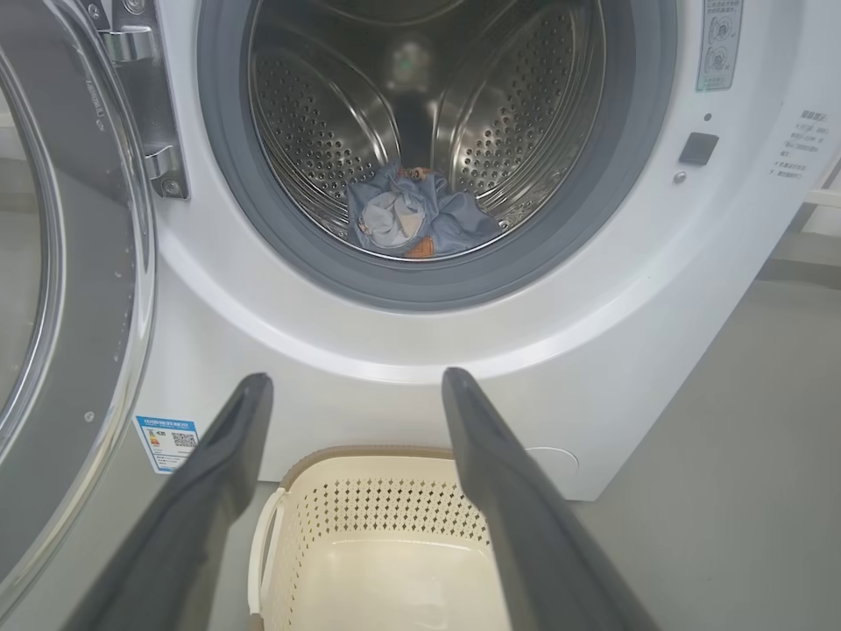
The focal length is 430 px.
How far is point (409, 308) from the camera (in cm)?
39.8
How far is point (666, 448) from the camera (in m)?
0.63
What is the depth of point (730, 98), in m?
0.28
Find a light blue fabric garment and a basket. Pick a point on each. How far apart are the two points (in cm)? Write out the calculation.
Light blue fabric garment: pixel (402, 209), depth ≈ 47.2 cm
Basket: pixel (371, 555), depth ≈ 49.8 cm
Difference across the image ≈ 39.7 cm
Depth difference = 49.8 − 47.2 = 2.6 cm
Straight-line distance = √(difference across the image² + depth difference²) = √(39.7² + 2.6²) = 39.8 cm
